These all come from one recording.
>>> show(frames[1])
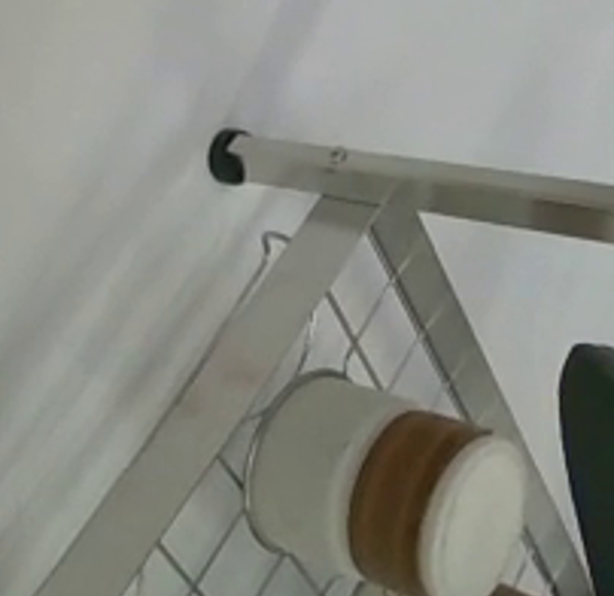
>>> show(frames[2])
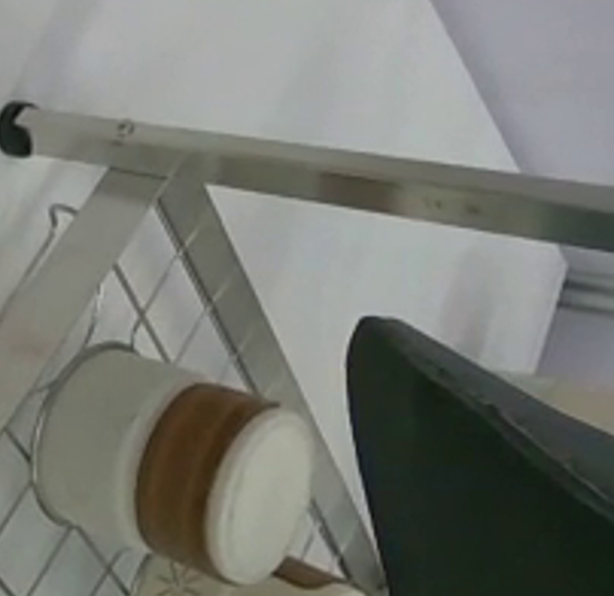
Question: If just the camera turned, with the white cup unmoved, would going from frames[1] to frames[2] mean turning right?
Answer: Yes

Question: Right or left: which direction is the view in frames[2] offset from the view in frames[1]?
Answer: Right

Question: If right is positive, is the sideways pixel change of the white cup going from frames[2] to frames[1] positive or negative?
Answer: Positive

